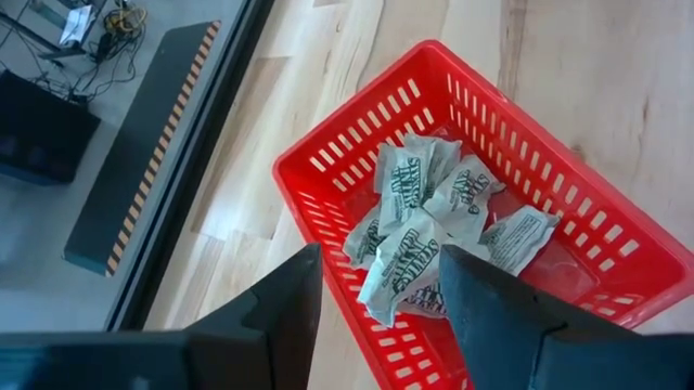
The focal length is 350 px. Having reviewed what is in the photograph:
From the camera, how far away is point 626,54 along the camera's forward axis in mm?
193

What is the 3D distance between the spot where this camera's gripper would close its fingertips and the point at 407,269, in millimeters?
40

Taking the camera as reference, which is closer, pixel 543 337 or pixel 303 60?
pixel 543 337

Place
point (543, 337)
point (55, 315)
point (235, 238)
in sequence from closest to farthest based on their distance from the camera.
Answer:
1. point (543, 337)
2. point (235, 238)
3. point (55, 315)

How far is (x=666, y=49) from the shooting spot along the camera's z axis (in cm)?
18.5

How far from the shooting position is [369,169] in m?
0.225

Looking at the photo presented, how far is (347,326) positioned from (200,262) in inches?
5.35

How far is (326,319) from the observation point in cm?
21.4

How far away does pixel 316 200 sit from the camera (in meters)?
0.209

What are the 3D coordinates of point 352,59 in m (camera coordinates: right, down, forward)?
(0.002, -0.111, 0.279)

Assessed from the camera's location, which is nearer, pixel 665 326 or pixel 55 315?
pixel 665 326

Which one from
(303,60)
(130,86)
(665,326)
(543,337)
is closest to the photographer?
(543,337)

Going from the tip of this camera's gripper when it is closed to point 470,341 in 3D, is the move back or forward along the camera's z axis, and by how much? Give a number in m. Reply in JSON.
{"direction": "back", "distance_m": 0.025}

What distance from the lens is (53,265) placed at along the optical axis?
187.9cm

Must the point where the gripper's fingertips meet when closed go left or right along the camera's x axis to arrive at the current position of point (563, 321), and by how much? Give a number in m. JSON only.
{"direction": "right", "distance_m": 0.027}

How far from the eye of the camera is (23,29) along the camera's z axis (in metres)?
2.485

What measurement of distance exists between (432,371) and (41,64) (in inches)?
136.34

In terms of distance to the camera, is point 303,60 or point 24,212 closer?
point 303,60

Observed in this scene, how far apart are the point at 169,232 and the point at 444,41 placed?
260 millimetres

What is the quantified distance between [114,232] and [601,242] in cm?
204.0

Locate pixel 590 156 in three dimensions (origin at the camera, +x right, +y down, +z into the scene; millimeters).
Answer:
(126, -22, 183)

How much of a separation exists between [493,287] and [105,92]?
9.316 feet

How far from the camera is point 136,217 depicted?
5.582 feet

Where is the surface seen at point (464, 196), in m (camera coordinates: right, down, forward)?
(0.057, -0.001, 0.175)

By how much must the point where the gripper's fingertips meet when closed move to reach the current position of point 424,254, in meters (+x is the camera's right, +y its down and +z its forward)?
(0.022, 0.005, 0.042)

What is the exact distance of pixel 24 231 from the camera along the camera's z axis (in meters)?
2.140

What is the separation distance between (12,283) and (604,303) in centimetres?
279.3
